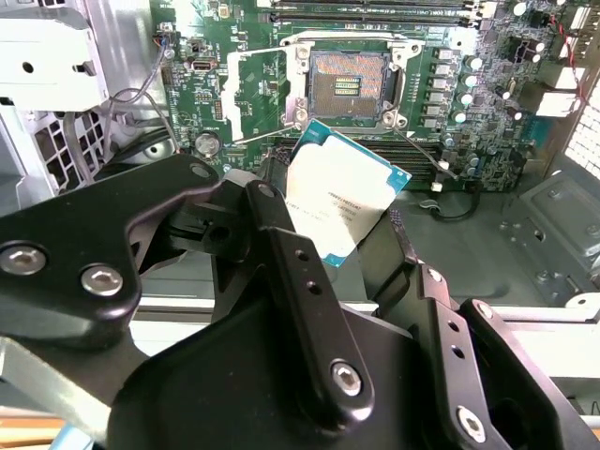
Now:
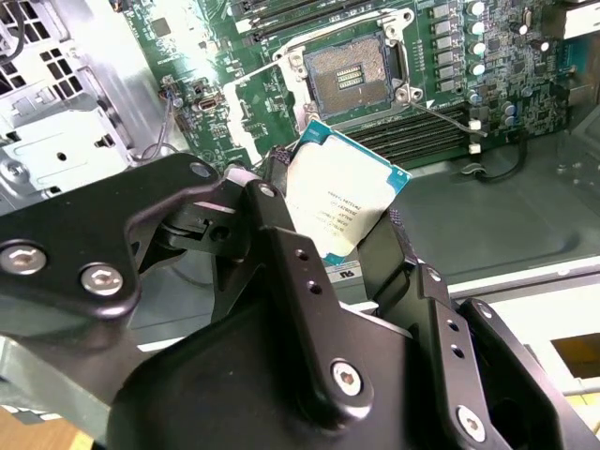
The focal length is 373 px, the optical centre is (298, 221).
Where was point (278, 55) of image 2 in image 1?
[287, 42]
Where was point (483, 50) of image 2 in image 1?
[469, 101]
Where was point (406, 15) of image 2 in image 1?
[414, 47]
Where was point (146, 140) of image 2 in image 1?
[122, 81]
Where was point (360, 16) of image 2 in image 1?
[374, 32]
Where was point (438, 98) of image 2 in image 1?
[418, 132]
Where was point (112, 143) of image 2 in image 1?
[93, 73]
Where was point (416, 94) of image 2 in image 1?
[401, 121]
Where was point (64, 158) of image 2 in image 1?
[30, 71]
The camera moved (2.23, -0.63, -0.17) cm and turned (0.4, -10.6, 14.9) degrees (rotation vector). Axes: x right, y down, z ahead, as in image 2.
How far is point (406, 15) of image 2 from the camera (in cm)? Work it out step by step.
Same point in image 1: (414, 47)
Lens distortion: small
Without the rotation = (414, 47) rotated by (-0.4, 10.6, -14.9) degrees = (440, 4)
Disparity in x = 440 - 406 = 34 px
Pixels from centre = 440 - 298 = 142 px
Depth = (focal length · move right - pixels from centre · move ahead) / disparity = (373 · 2.23 - 142 · (-0.17)) / 34 = (831.79 - (-24.14)) / 34 = 855.93 / 34 = 25.2 cm
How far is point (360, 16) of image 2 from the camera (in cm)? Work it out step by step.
Same point in image 1: (374, 32)
Lens distortion: small
Without the rotation = (374, 32) rotated by (-0.4, 10.6, -14.9) degrees = (394, 4)
Disparity in x = 394 - 360 = 34 px
Pixels from centre = 394 - 298 = 96 px
Depth = (focal length · move right - pixels from centre · move ahead) / disparity = (373 · 2.23 - 96 · (-0.17)) / 34 = (831.79 - (-16.32)) / 34 = 848.11 / 34 = 24.9 cm
